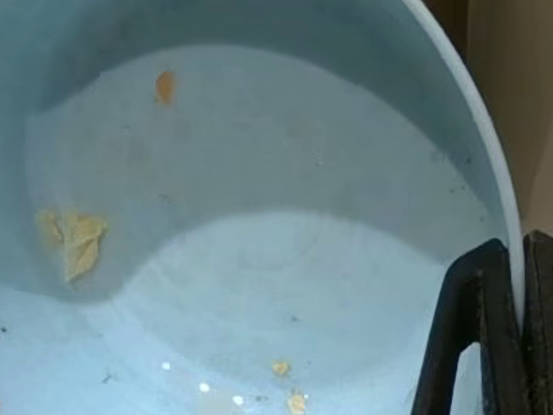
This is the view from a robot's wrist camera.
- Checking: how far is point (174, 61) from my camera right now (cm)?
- Depth: 17.8 cm.
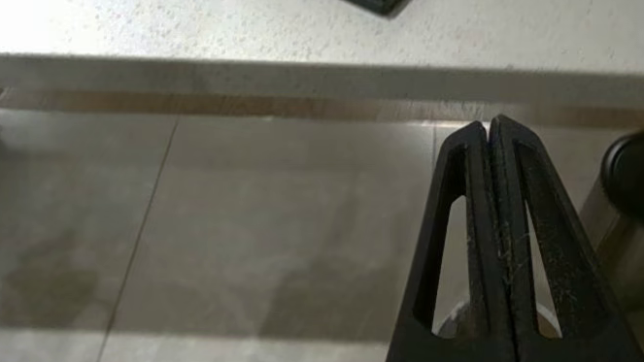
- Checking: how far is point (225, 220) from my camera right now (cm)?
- Depth: 139.1 cm.
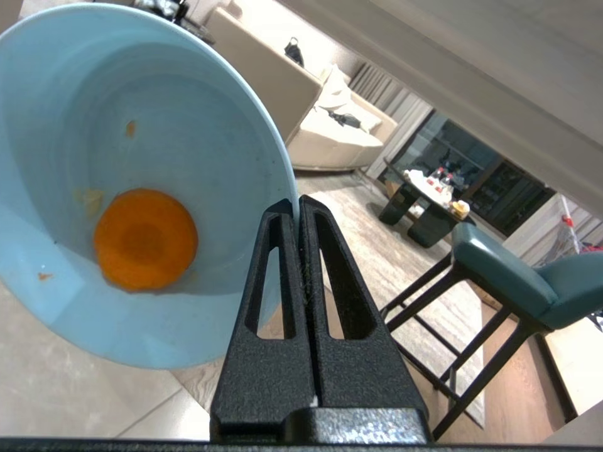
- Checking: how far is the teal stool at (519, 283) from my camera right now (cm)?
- Depth: 120.1 cm.
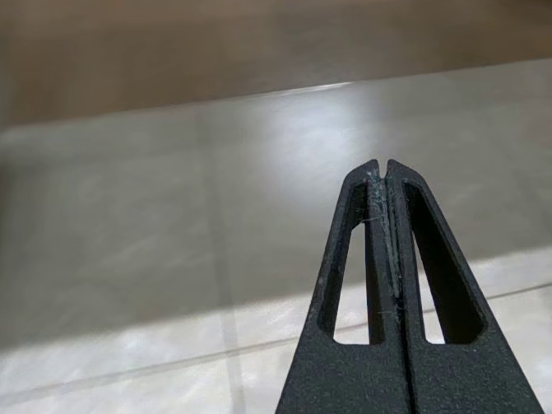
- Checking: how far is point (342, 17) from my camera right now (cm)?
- Depth: 149.9 cm.
